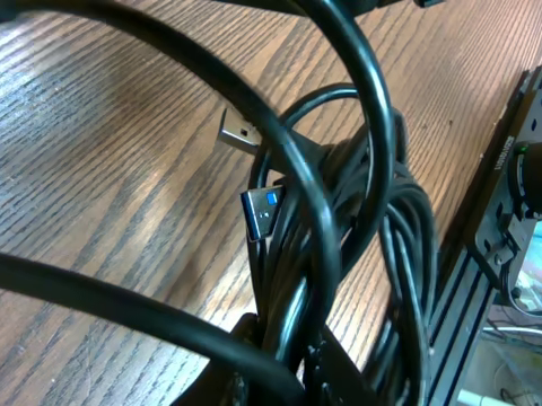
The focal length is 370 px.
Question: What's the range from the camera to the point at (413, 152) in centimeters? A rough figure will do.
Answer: roughly 28 centimetres

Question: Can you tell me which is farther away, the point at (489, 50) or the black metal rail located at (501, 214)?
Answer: the point at (489, 50)

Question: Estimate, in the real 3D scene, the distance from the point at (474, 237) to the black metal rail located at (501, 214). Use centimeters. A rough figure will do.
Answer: roughly 4 centimetres

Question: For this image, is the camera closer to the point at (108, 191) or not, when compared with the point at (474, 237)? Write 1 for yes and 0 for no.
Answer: 1

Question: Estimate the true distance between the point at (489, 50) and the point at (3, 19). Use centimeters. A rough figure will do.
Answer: roughly 39 centimetres

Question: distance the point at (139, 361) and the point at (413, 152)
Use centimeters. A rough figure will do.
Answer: roughly 23 centimetres

